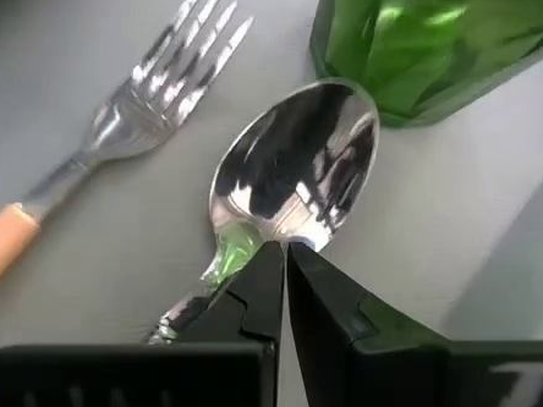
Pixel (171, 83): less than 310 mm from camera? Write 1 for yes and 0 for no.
1
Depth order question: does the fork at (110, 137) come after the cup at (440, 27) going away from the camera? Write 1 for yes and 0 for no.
1
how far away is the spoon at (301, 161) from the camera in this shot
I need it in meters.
0.126 m.
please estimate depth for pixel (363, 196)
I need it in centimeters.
13.7 cm.
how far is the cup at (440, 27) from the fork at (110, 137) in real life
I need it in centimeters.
9.9 cm.
